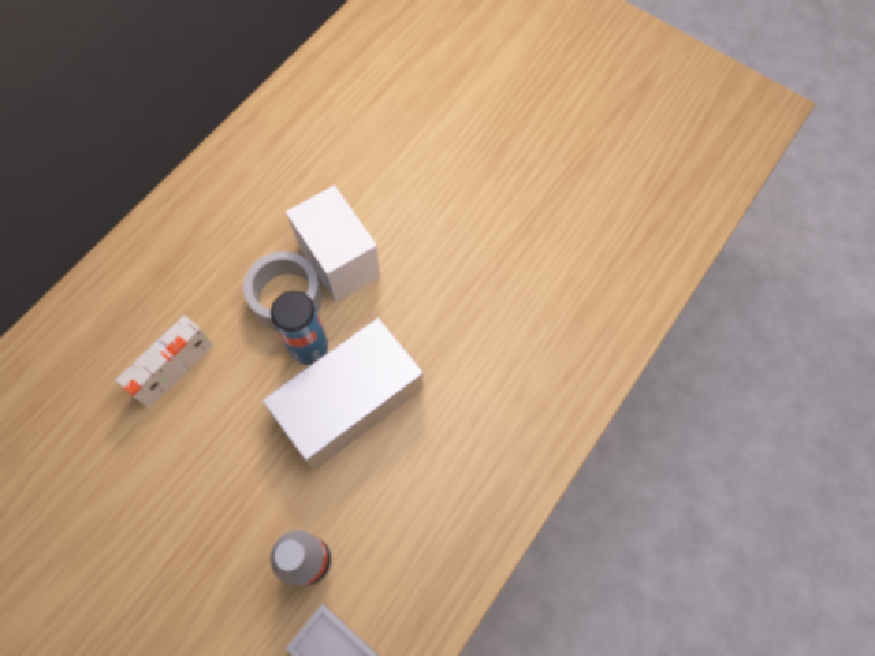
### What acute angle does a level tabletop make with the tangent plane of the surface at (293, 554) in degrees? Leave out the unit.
0

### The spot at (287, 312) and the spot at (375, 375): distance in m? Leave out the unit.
0.131

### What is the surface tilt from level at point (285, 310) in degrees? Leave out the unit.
0

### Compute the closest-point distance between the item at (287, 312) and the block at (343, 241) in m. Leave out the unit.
0.047

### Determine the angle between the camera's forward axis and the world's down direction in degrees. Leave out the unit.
21

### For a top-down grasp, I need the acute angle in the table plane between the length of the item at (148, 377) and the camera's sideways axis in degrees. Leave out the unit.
50

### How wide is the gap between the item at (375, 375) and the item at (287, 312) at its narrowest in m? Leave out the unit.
0.023

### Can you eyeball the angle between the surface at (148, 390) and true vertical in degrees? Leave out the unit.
1

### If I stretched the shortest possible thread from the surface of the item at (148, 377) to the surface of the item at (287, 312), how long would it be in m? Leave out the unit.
0.103

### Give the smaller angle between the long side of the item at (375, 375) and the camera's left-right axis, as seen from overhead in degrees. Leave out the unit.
38

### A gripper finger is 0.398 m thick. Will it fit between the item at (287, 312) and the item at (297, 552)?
Nope

